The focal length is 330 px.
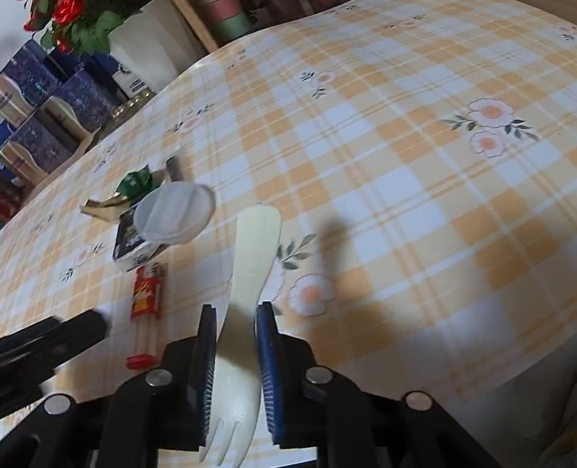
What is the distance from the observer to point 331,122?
26.8 centimetres

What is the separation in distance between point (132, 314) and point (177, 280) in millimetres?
42

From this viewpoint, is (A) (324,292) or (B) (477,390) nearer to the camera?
(B) (477,390)

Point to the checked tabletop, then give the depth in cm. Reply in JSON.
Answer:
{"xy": [475, 224], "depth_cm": 16.2}

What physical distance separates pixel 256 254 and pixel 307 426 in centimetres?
8.9

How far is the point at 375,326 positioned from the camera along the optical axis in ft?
0.503

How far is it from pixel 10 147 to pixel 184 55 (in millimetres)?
586

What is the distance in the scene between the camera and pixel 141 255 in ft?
0.806

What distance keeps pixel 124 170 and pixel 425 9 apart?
48.3 cm

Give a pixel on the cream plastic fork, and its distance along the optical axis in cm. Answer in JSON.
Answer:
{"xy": [249, 298], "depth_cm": 13.9}

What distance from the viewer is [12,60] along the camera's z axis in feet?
1.665

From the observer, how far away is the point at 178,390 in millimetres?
75

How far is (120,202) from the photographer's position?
0.286 meters

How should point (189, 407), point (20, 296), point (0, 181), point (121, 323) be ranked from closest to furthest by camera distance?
point (189, 407), point (121, 323), point (20, 296), point (0, 181)

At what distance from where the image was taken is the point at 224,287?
8.05 inches

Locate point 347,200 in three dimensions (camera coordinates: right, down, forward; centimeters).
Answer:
(3.8, -2.2, 20.9)

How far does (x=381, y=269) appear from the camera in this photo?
6.72 inches

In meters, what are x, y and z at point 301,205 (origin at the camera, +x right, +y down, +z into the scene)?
(0.009, -0.019, 0.222)

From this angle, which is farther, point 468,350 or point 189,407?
point 468,350
